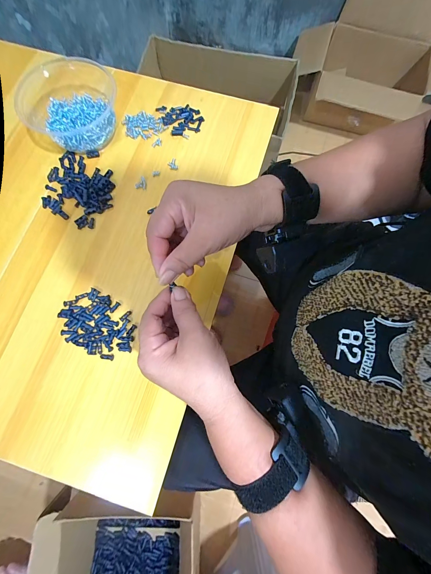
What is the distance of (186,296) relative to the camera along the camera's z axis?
0.764ft

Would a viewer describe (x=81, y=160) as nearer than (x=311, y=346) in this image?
No

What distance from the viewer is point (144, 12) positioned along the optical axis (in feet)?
3.051

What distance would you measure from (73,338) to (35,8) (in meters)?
0.788

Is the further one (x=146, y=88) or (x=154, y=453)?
(x=146, y=88)

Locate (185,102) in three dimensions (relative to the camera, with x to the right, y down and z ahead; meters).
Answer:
(-0.051, -0.315, 0.413)

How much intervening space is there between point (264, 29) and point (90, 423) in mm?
1477

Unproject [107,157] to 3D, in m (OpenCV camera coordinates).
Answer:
(-0.171, -0.206, 0.384)

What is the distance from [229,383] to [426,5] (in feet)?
4.356

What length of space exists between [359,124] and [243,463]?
3.970ft

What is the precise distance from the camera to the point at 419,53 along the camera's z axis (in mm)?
900

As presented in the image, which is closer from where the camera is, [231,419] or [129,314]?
[231,419]

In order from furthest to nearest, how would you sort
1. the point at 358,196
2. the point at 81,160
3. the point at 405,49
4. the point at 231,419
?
the point at 405,49 → the point at 81,160 → the point at 358,196 → the point at 231,419

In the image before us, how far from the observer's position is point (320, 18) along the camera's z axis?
1010 mm

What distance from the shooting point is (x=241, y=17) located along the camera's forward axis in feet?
3.312

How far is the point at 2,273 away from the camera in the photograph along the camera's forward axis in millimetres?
339

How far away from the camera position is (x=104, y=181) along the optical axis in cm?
36.0

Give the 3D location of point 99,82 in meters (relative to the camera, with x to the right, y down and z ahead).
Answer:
(-0.201, -0.354, 0.419)

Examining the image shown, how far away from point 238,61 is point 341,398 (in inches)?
39.16

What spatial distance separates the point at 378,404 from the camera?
0.583 ft

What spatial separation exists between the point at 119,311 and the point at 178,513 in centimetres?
44.6

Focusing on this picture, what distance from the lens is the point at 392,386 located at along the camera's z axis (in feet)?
0.564

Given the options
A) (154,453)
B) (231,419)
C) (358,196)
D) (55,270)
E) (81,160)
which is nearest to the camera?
(231,419)
